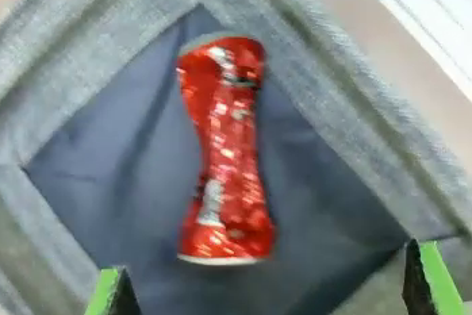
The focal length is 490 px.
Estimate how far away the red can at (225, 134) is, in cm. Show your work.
True size ≈ 11.8 cm
Edges: (224, 37), (227, 264)
Apparent size = √((227 − 224)² + (264 − 37)²) = 227 px
Depth = focal length × true size ÷ apparent size = 490 × 11.8 ÷ 227 = 25.5 cm
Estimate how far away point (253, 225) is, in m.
0.25
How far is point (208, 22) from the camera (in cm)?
30.0
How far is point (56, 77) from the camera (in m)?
0.29
